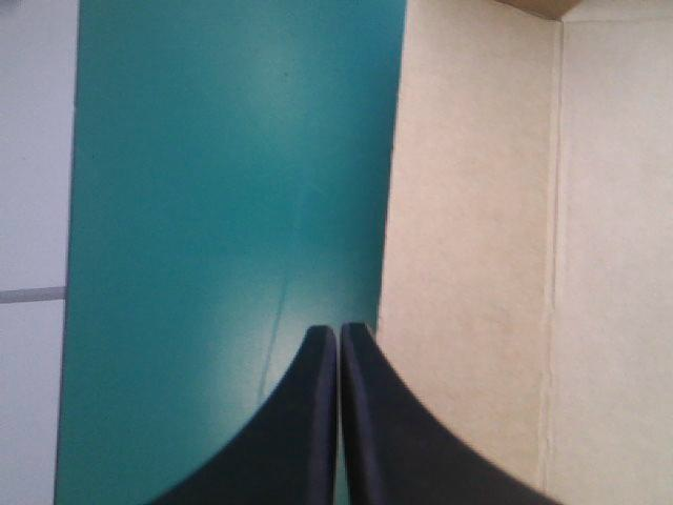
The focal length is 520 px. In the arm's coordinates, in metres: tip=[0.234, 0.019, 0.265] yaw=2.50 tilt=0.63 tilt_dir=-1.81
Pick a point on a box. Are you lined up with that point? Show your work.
Box: at (473, 210)
Going straight down, the gripper lands at: (420, 347)
Error right in the picture: about 0.031 m
Error up in the picture: about 0.071 m
Picture right, in the arm's axes = (cos(yaw), sin(yaw)) = (cos(2.50), sin(2.50)) = (-0.801, 0.598)
Picture up, in the arm's axes = (-sin(yaw), cos(yaw)) = (-0.598, -0.801)
Move = error right * picture right + error up * picture up = 0.031 * (-0.801, 0.598) + 0.071 * (-0.598, -0.801) = (-0.067, -0.038) m
Target = tip + move = (0.234, 0.019) + (-0.067, -0.038) = (0.167, -0.019) m
Distance to move = sqrt((-0.067)^2 + (-0.038)^2) = 0.077 m
Lined up (within 0.02 m)? 0.077 >= 0.02, so no
